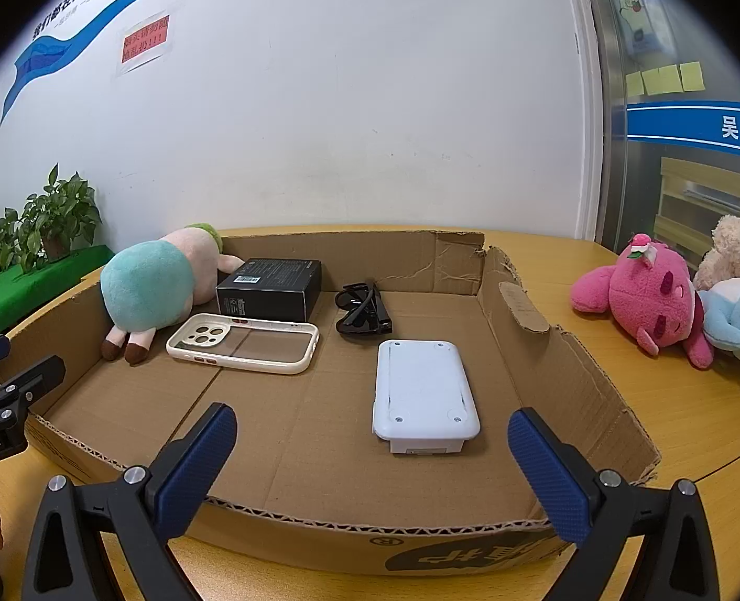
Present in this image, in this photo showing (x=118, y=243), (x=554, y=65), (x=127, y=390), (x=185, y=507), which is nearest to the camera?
(x=185, y=507)

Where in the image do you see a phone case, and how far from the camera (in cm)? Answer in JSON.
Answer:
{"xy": [242, 343], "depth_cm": 30.0}

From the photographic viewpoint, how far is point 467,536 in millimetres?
76

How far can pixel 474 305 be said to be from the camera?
0.38 m

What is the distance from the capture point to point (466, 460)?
177 millimetres

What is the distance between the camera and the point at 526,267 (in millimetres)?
544

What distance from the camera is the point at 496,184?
79.5 centimetres

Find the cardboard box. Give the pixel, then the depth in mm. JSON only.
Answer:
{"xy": [567, 368], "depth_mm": 162}

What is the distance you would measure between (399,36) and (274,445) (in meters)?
0.94

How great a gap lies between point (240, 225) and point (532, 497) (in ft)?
3.19

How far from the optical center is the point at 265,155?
813 mm

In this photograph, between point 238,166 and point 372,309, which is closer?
point 372,309

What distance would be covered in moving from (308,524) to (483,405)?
177mm

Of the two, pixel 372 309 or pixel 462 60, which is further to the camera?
pixel 462 60

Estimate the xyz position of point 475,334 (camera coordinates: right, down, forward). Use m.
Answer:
(0.108, 0.034, 0.316)

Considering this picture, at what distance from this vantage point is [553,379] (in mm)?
176

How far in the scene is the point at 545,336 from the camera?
19.6 cm

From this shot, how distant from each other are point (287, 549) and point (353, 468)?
8.3 centimetres

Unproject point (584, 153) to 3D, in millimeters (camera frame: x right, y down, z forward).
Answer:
(631, -436, 716)
